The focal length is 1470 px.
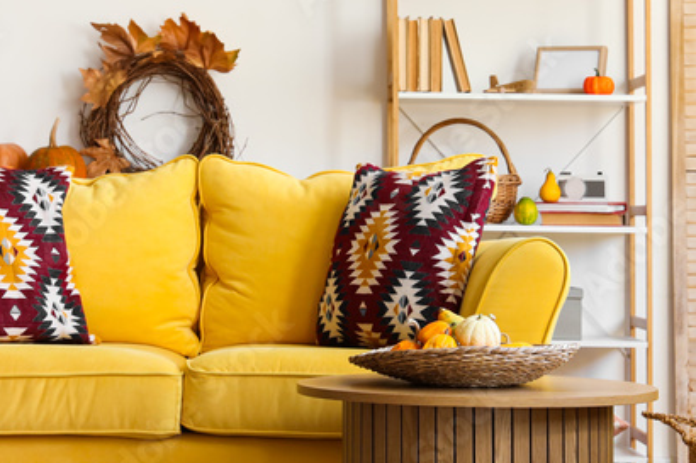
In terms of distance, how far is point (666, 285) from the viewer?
490 centimetres

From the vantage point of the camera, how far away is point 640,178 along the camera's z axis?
192 inches

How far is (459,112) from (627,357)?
97 cm

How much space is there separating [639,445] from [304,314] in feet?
4.95

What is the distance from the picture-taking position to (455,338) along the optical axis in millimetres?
2901

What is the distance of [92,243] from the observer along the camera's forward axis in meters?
3.90

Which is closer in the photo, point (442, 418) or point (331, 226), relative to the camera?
point (442, 418)

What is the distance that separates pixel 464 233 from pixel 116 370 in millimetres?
933

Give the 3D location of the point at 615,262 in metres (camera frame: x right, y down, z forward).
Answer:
(0.88, 0.10, 4.92)

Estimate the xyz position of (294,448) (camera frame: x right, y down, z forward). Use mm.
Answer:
(-123, 495, 3359)

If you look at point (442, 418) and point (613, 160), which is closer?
point (442, 418)

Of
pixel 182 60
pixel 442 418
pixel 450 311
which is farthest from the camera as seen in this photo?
pixel 182 60

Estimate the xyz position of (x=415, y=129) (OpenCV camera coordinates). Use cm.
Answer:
(22, -34, 483)

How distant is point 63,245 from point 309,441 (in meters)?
0.87

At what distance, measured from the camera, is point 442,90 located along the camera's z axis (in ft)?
15.2

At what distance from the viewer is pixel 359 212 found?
3.79m

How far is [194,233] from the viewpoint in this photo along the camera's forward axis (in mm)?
3994

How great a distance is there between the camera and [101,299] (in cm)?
388

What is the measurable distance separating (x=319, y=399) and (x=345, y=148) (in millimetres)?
1672

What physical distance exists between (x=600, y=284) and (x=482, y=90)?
2.47ft

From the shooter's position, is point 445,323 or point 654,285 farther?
point 654,285

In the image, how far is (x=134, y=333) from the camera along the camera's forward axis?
3.88 m

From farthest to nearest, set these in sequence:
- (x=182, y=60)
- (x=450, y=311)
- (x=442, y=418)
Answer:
(x=182, y=60) > (x=450, y=311) > (x=442, y=418)
